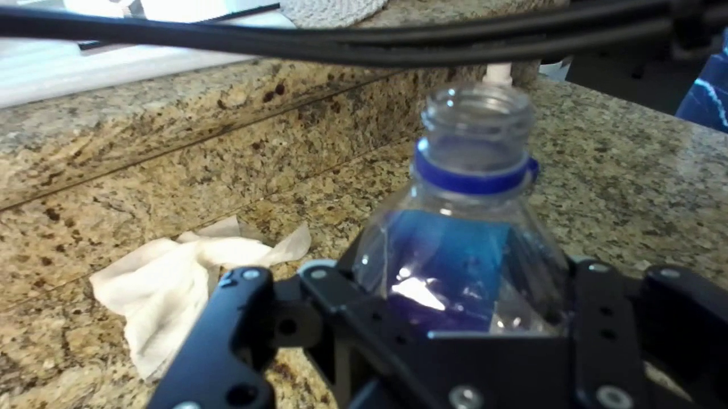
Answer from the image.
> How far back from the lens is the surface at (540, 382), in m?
0.083 metres
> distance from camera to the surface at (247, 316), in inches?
3.9 inches
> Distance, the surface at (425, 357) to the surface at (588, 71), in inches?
119.4 inches
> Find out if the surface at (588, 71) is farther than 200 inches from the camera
nope
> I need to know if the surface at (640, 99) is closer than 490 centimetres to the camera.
yep
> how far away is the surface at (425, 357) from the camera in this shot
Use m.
0.079 metres
